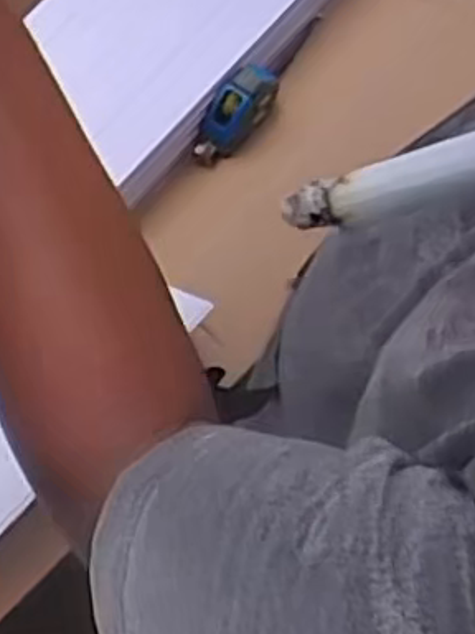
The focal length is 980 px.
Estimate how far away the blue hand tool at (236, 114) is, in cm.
110.2
